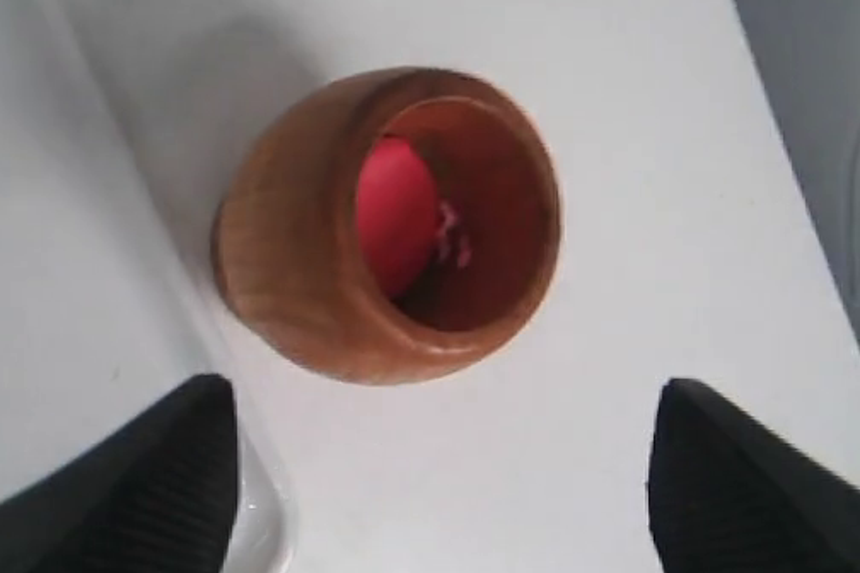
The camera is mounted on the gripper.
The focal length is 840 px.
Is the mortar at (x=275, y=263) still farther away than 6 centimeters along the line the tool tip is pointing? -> Yes.
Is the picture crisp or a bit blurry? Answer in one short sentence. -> The picture is a bit blurry, with soft edges and little fine detail.
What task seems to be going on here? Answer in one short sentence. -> The gripper seems to be reaching toward a wooden cup, perhaps to pick it up or take out what is inside.
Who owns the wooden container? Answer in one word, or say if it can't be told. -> Unknown
